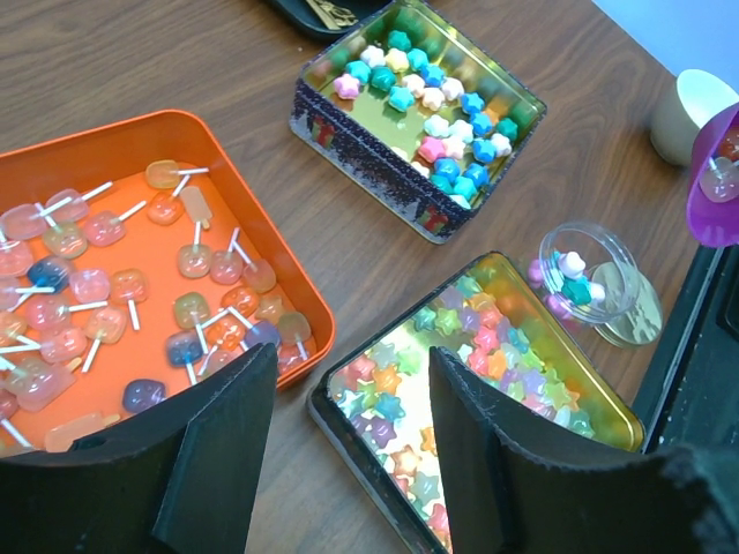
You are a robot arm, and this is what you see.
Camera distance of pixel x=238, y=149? The camera sees pixel x=238, y=149 at a depth of 352 millimeters.
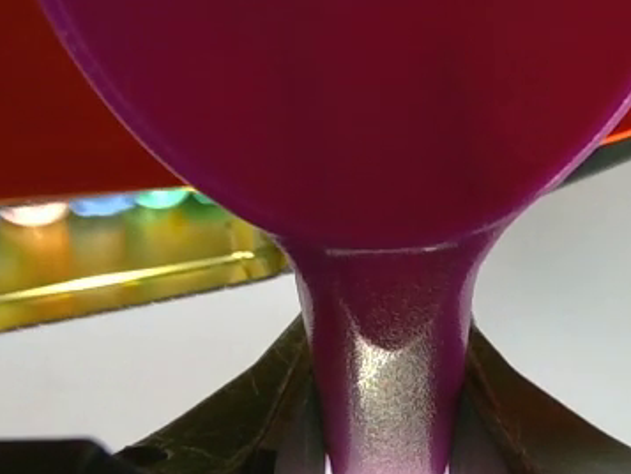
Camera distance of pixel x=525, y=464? The camera sees pixel x=525, y=464 at a depth of 75 millimeters.
